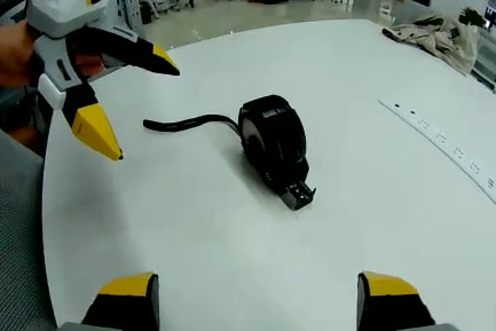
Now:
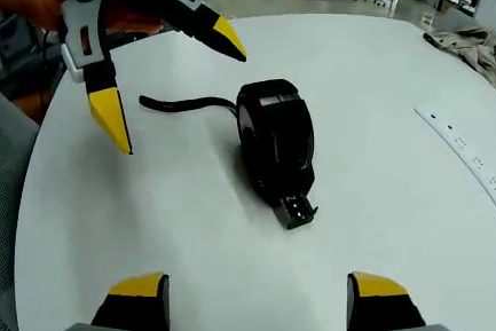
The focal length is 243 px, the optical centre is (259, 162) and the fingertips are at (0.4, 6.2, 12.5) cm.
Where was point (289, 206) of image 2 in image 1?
[293, 192]
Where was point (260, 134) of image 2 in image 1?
[266, 139]
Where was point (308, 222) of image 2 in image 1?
[310, 202]
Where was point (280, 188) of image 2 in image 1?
[283, 179]
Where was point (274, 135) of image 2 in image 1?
[277, 138]
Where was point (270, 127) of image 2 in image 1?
[272, 133]
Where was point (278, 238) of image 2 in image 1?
[289, 218]
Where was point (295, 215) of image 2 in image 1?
[299, 198]
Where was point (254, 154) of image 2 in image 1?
[259, 156]
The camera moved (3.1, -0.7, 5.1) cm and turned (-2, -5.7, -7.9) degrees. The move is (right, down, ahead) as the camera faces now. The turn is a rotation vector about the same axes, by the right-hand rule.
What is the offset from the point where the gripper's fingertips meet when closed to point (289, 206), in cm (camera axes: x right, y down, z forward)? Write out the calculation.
In image 1: (293, 192)
Lens distortion: small
Corrected for the turn = (293, 192) rotated by (2, 5.7, 7.9) degrees = (314, 190)
Disparity in x = 314 - 289 = 25 px
Pixels from centre = 314 - 259 = 55 px
Depth = (focal length * move right - pixels from centre * move ahead) / disparity = (243 * 3.1 - 55 * 5.1) / 25 = (753.3 - 280.5) / 25 = 472.8 / 25 = 18.9 cm
Right of the camera = (x - centre x) * depth / focal length = (289 - 259) * 18.9 / 243 = 2.3 cm
Down from the camera = (y - centre y) * depth / focal length = (206 - 162) * 18.9 / 243 = 3.4 cm
Offset = (right, down, depth) - fingertips = (2.3, 3.4, 18.9) - (0.4, 6.2, 12.5) = (1.9, -2.8, 6.4) cm
If I closed now, would that point be between the fingertips? no
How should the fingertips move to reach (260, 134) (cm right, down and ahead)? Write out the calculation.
In image 1: (266, 139)
Lens distortion: small
Corrected for the turn = (266, 139) rotated by (2, 5.7, 7.9) degrees = (294, 133)
Disparity in x = 294 - 260 = 34 px
Pixels from centre = 294 - 259 = 35 px
Depth = (focal length * move right - pixels from centre * move ahead) / disparity = (243 * 3.1 - 35 * 5.1) / 34 = (753.3 - 178.5) / 34 = 574.8 / 34 = 16.9 cm
Right of the camera = (x - centre x) * depth / focal length = (260 - 259) * 16.9 / 243 = 0.1 cm
Down from the camera = (y - centre y) * depth / focal length = (134 - 162) * 16.9 / 243 = -1.9 cm
Offset = (right, down, depth) - fingertips = (0.1, -1.9, 16.9) - (0.4, 6.2, 12.5) = (-0.3, -8.1, 4.4) cm
If I closed now, would that point be between the fingertips? no
